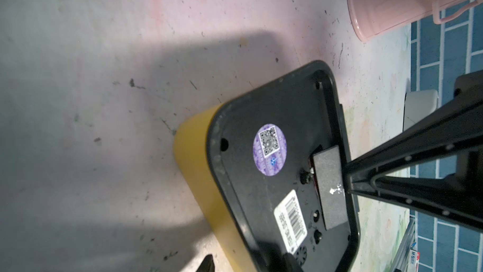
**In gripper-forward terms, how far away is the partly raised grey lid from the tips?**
Approx. 3.3 cm

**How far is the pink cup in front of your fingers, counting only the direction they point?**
Approx. 16.6 cm

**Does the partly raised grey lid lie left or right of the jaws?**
Right

